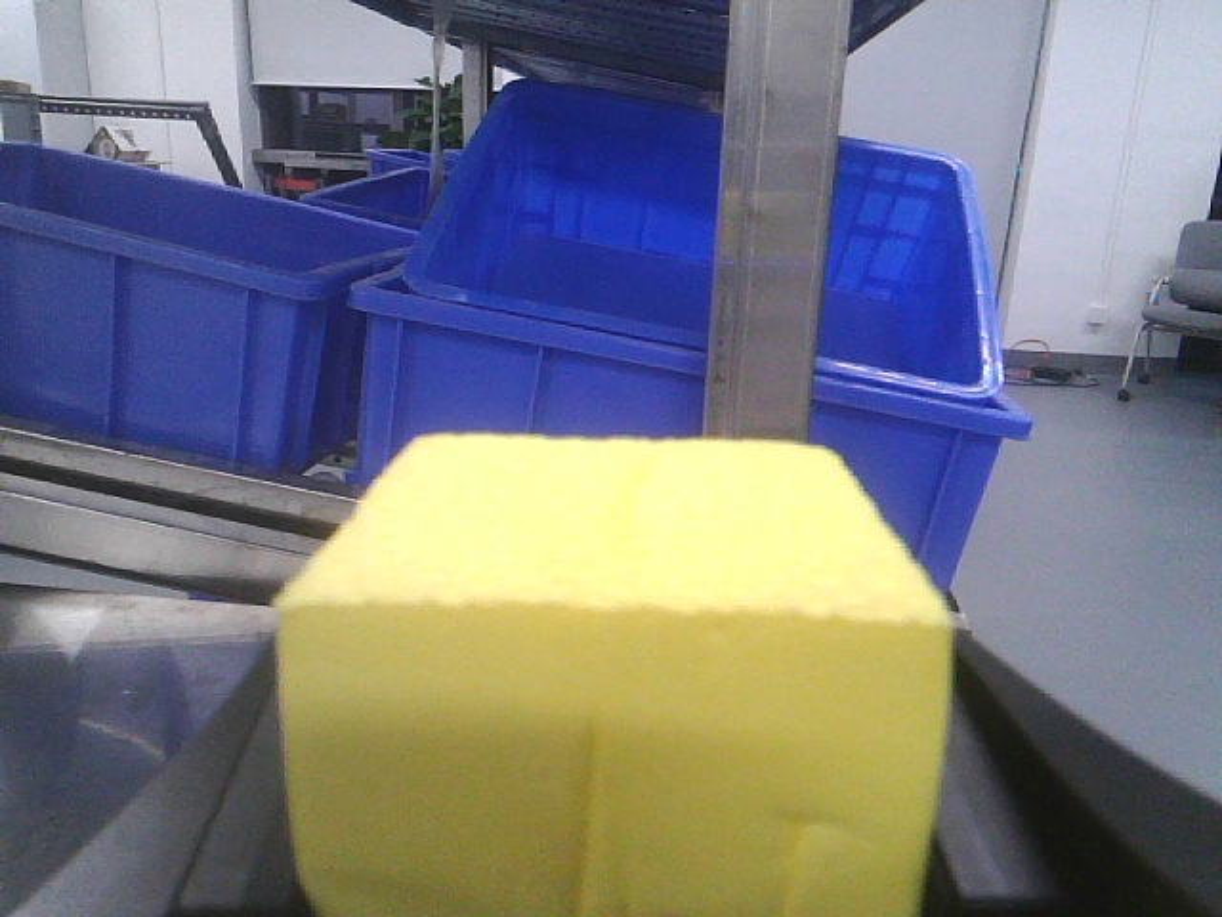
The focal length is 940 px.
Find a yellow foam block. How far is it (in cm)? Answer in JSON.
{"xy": [611, 671], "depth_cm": 7.1}
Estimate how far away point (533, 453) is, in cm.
10.0
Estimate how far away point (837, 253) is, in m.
0.94
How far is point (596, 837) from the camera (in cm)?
7.6
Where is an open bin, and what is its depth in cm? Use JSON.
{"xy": [671, 266], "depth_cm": 94.8}
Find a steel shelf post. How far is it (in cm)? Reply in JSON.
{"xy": [772, 213], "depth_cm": 45.2}
